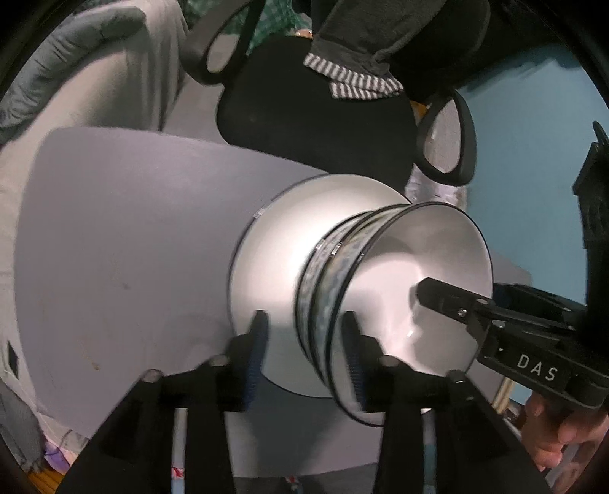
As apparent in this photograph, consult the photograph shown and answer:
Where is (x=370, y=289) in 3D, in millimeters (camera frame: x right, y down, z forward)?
(41, 21, 140)

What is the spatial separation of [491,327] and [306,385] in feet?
0.454

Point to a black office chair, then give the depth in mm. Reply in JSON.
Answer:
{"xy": [327, 114], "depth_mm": 446}

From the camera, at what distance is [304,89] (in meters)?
0.426

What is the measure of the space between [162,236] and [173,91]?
94.4 centimetres

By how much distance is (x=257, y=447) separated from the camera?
0.681 feet

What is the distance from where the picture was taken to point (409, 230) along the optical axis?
0.125 m

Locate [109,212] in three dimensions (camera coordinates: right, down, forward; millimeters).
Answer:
(-176, -40, 154)

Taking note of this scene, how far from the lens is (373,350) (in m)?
0.088

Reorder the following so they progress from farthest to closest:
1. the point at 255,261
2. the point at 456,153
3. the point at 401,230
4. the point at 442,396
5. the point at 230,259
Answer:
the point at 456,153, the point at 230,259, the point at 255,261, the point at 401,230, the point at 442,396

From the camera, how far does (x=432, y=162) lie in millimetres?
836

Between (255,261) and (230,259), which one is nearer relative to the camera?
(255,261)

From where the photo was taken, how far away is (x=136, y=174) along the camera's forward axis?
0.160 metres

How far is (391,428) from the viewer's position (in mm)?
50

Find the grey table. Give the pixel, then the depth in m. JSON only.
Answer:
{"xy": [126, 236], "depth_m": 0.162}

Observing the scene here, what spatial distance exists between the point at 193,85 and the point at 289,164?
1.001 metres

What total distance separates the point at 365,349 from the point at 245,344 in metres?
0.050

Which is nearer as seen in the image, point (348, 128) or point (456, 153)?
point (348, 128)

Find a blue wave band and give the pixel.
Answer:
(335, 281)

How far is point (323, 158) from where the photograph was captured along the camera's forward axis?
0.453m
